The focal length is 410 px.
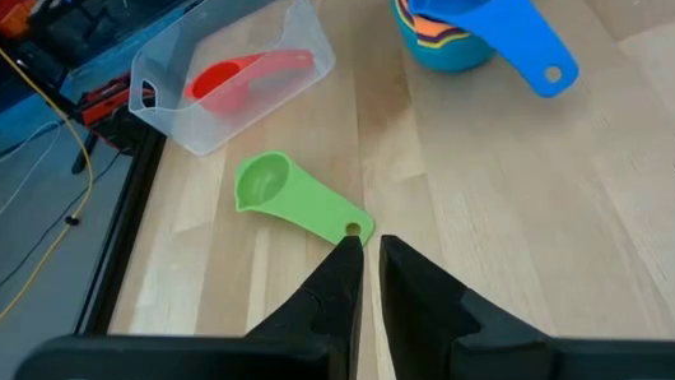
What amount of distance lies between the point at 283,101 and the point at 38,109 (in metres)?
3.963

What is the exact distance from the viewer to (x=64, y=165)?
2.650 m

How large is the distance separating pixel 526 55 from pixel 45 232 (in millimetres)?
2709

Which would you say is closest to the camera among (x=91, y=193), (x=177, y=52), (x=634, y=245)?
(x=634, y=245)

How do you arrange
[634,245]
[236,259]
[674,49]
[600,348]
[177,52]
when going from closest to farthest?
[600,348] < [634,245] < [674,49] < [236,259] < [177,52]

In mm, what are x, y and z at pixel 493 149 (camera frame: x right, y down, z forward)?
(102, -26, 272)

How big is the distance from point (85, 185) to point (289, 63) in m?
2.428

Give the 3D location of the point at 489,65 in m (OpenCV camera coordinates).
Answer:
(0.115, -0.094, 0.312)

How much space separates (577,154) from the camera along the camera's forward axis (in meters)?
0.244

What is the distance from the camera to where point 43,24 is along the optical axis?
170.7 cm

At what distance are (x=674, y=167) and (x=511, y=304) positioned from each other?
0.373 feet

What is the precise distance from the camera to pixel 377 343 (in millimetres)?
238

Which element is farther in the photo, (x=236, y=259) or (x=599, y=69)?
(x=236, y=259)

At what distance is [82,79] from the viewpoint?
126.08 inches

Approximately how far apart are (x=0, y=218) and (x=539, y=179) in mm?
3376

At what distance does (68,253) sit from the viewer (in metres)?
2.052

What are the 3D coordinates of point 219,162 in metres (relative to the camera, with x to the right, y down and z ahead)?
(-0.117, -0.027, 0.405)

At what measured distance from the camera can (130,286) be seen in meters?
0.363

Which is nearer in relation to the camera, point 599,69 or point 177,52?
point 599,69

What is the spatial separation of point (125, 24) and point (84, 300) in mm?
3521

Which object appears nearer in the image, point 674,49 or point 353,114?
point 674,49

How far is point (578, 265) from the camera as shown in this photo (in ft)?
0.714

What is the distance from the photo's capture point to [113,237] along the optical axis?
15.39 inches
